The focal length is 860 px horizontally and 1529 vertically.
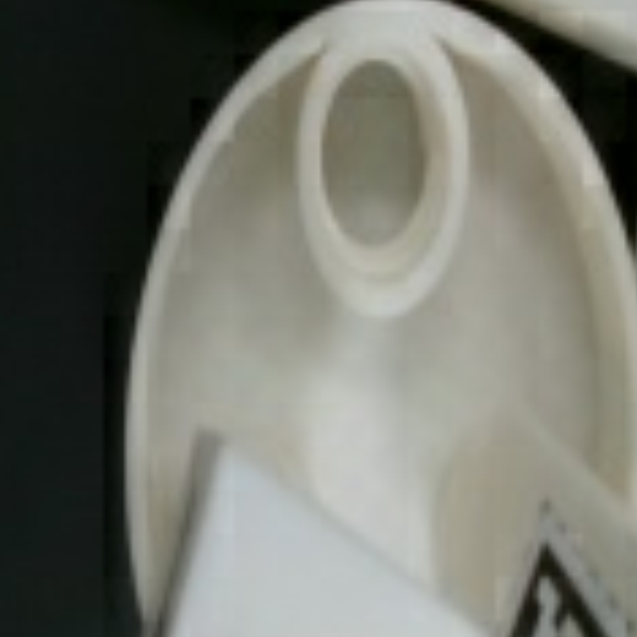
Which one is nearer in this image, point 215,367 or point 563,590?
point 563,590

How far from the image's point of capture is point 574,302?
189mm

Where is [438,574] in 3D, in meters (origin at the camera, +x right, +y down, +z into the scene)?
(0.025, 0.030, 0.183)

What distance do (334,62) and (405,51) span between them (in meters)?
0.013

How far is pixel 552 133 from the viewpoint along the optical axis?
16.6cm

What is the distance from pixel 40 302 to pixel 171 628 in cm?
10.0

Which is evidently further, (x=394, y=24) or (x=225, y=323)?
(x=225, y=323)

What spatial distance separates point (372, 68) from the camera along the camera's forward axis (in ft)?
0.601

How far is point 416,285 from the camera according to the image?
0.168m

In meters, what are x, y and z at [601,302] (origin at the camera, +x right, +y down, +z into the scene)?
(0.059, -0.002, 0.181)

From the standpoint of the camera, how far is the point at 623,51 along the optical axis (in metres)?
0.172

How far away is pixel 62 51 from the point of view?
0.187 m

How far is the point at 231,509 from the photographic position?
10.0cm

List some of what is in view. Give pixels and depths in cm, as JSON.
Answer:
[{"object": "white round seat", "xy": [296, 362], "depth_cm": 19.0}, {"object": "round socket", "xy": [389, 155], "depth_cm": 18.7}]

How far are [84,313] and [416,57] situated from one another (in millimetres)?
81

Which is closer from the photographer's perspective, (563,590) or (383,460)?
(563,590)

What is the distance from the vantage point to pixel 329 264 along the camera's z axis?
6.66 inches
